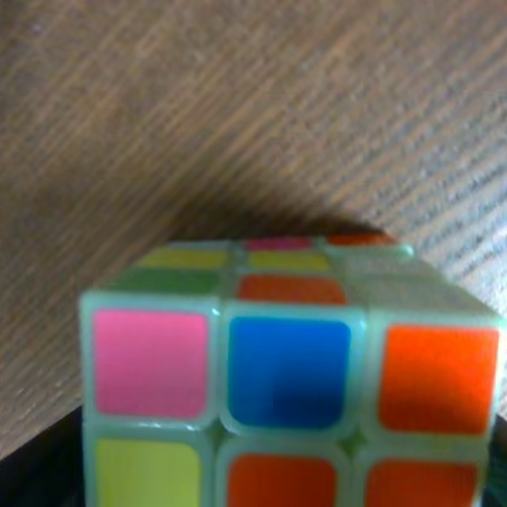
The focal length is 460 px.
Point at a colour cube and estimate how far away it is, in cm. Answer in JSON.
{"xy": [293, 357], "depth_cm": 5.9}
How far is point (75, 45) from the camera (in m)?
0.107
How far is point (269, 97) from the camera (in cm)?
10.9
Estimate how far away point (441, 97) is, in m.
0.107
